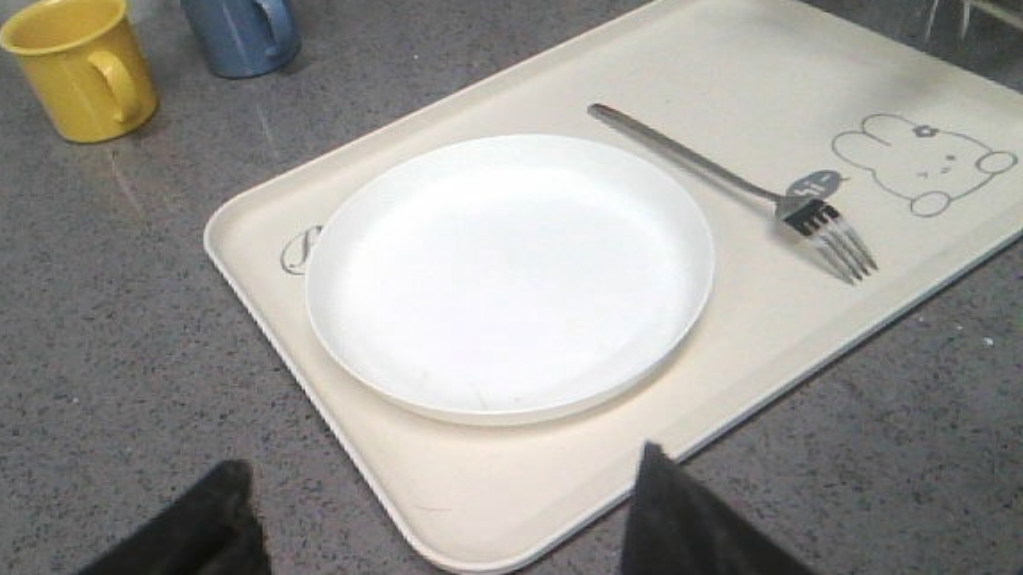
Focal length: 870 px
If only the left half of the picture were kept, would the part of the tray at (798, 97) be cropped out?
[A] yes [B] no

[A]

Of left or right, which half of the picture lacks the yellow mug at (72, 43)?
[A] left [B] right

[B]

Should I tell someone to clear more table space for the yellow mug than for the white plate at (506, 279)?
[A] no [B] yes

[A]

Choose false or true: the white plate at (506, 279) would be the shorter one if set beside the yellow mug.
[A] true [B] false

[B]

